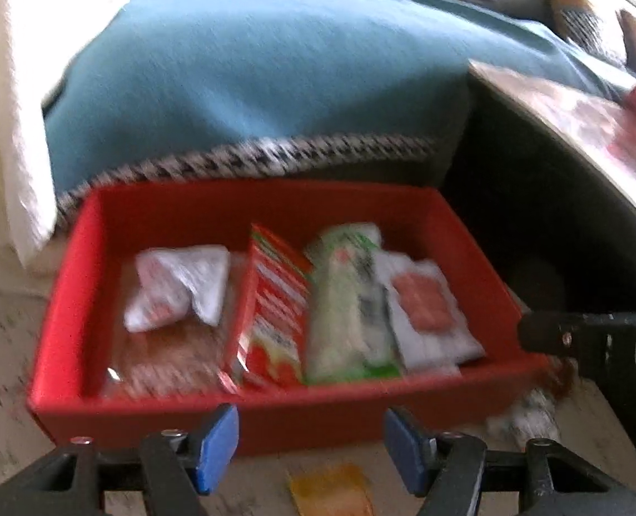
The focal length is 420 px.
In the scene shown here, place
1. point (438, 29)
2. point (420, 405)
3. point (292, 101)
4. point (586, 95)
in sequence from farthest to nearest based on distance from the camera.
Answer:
1. point (586, 95)
2. point (438, 29)
3. point (292, 101)
4. point (420, 405)

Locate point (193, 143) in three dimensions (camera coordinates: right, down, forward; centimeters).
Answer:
(-8.6, -8.2, 27.5)

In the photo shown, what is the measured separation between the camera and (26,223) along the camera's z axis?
215 mm

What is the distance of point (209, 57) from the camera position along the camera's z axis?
0.267 meters

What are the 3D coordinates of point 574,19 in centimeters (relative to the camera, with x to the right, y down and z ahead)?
(75.7, -75.1, 91.2)

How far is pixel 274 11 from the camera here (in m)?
0.327

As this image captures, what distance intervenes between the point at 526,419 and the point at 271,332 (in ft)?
0.592

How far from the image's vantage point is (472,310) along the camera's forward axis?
0.286 meters

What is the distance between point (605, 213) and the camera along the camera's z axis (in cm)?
25.6

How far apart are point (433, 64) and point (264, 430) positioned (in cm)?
33.8

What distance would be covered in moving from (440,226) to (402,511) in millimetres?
224

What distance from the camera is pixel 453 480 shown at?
0.074 meters

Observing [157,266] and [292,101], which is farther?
[292,101]

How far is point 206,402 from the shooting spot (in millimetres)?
163

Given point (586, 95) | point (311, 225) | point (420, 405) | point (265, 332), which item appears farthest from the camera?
point (586, 95)

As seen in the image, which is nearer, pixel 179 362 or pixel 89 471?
pixel 89 471

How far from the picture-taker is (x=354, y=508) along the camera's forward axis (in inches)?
7.60

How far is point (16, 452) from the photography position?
17.8cm

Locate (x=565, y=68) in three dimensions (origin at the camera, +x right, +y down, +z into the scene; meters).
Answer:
(0.356, -0.291, 0.481)

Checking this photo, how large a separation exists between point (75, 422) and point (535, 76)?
1.823ft

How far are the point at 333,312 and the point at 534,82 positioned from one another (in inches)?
13.62

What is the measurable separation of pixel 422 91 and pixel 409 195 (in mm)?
104

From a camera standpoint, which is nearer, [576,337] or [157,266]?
[576,337]
